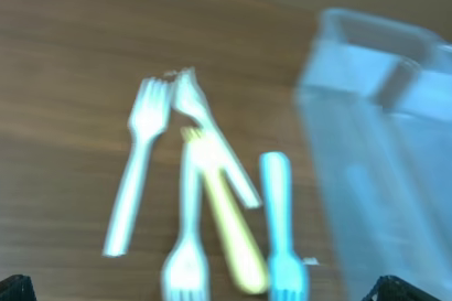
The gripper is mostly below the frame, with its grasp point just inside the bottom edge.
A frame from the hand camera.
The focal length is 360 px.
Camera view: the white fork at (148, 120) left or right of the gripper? left
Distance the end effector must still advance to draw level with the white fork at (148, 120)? 9.3 in
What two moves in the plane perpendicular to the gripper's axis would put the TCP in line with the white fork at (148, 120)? left: 2.0 in, down: 1.3 in
